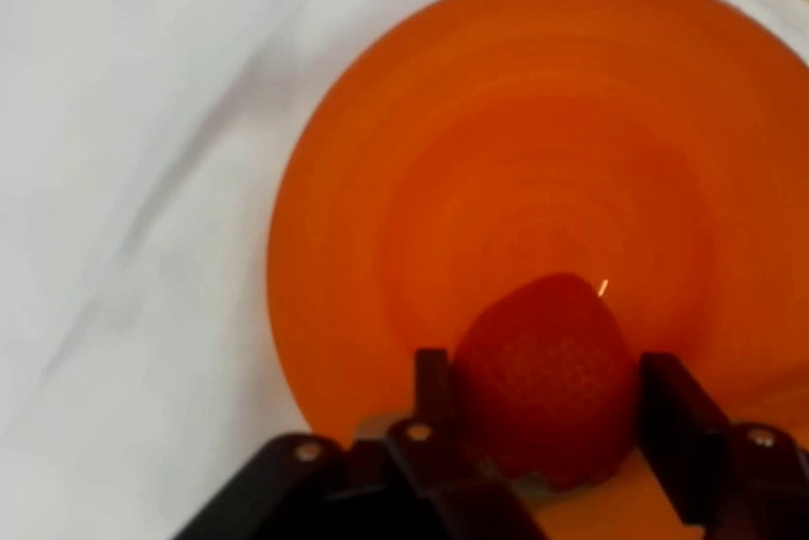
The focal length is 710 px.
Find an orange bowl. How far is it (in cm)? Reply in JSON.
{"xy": [578, 126], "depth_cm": 16.7}
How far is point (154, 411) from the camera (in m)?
0.21
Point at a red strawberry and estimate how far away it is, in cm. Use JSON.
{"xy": [544, 366], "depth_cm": 15.0}
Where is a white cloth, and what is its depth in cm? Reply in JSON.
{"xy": [53, 116], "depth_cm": 20.2}
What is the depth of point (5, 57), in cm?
20.2
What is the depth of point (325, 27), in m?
0.19
